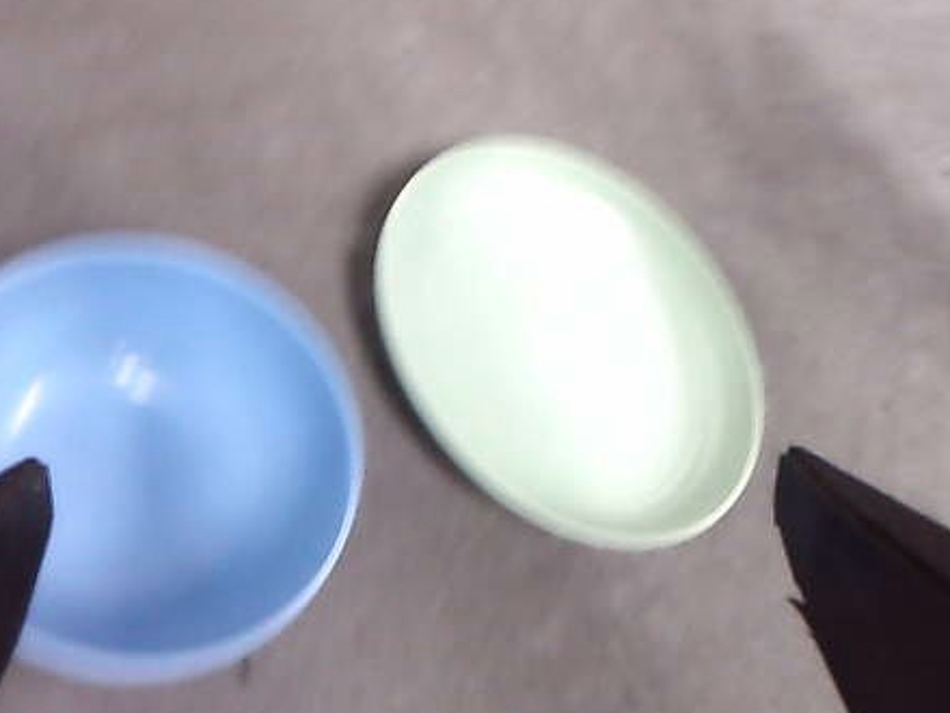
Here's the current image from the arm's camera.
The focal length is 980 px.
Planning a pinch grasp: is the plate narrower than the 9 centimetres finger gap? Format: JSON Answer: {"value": false}
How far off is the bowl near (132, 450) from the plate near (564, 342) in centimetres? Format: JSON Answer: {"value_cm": 20.5}
